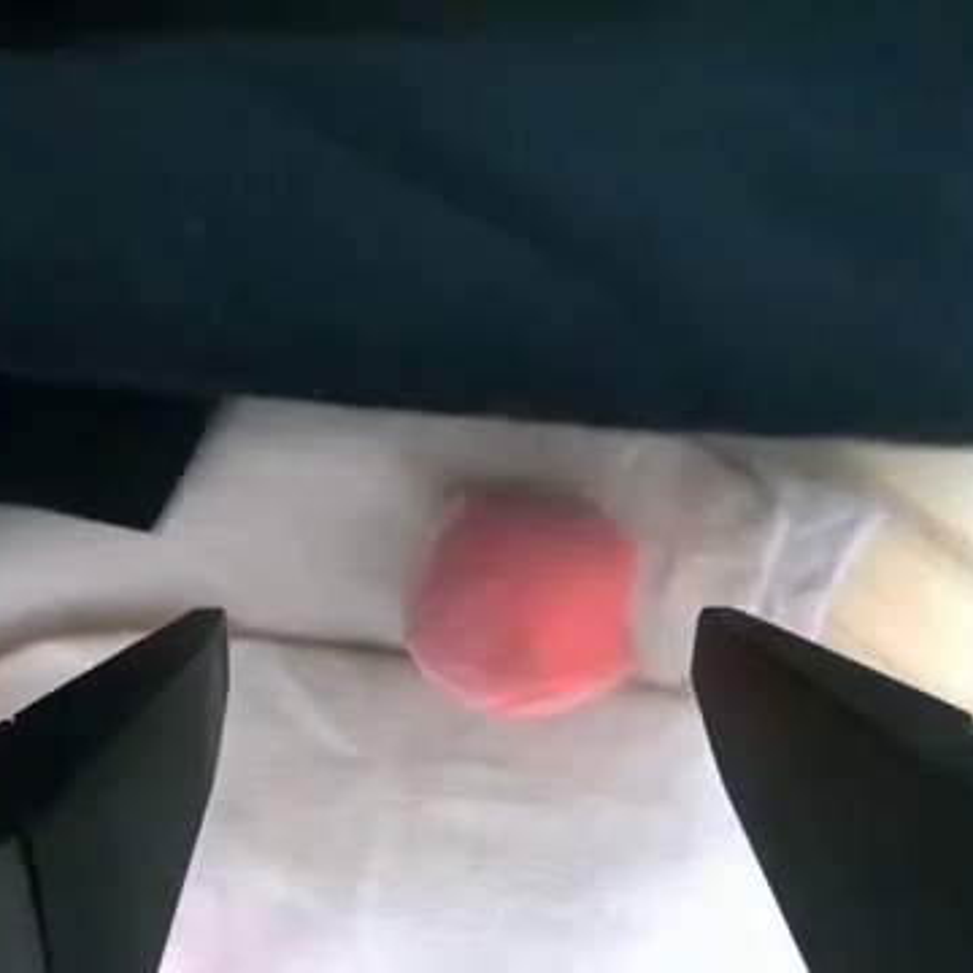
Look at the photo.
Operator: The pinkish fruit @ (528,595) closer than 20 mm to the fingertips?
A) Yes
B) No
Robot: A
